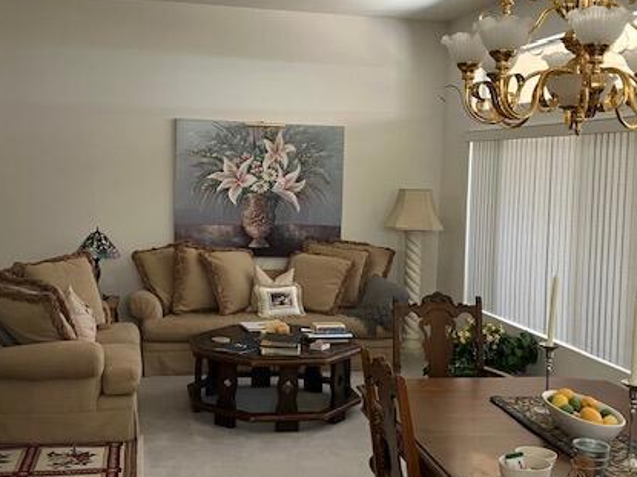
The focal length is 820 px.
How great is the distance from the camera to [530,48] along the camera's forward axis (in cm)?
610

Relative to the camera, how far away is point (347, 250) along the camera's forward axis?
690cm

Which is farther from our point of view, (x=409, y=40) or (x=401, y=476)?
(x=409, y=40)

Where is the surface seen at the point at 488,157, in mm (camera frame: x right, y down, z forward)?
(1390, -665, 6663)

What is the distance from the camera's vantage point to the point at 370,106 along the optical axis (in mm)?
7257

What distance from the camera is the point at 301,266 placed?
6.76 m

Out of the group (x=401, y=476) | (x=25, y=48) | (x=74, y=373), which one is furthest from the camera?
(x=25, y=48)

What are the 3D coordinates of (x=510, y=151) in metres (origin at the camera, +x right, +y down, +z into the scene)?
(1.48, -0.68, 6.32)

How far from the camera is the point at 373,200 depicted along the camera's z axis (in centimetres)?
731

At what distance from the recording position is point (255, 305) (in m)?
6.54

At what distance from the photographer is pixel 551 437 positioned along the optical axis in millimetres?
2696

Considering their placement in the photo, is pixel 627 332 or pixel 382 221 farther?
pixel 382 221

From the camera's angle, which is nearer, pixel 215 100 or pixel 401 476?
pixel 401 476

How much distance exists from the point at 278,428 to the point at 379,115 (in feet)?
10.9

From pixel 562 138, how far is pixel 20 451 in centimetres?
392

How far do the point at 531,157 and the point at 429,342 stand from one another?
2610 mm

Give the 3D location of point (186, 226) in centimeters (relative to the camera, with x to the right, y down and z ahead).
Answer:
(-111, -10, 687)

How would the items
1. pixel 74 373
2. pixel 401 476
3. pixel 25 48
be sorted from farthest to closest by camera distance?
pixel 25 48 → pixel 74 373 → pixel 401 476

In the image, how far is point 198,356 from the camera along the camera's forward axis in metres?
5.21

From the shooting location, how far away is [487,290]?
6.73 m

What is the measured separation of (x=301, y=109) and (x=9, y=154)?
7.99 feet

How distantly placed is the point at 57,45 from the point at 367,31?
8.63ft

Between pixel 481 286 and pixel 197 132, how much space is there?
271 centimetres
